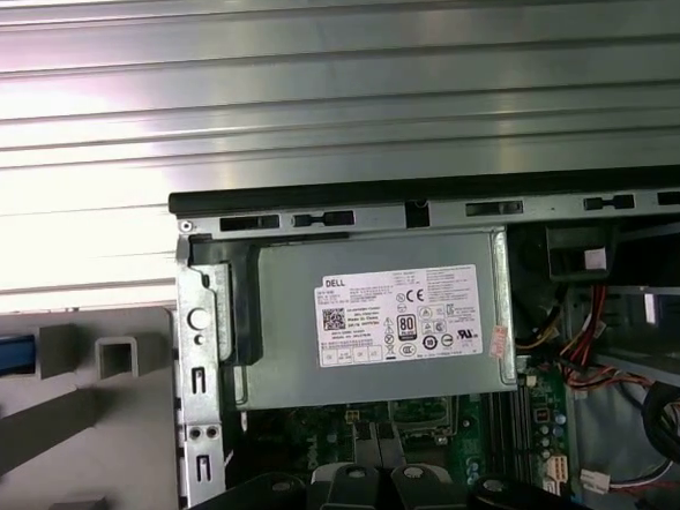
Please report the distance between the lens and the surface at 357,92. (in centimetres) Close to 38.6 cm.
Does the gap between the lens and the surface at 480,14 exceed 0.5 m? No.
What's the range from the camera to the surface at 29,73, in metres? Somewhere near 0.385 m.
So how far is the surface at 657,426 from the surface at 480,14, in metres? About 0.353 m.
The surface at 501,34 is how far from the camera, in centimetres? Depth: 39.2 cm.
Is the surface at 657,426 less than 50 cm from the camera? Yes.
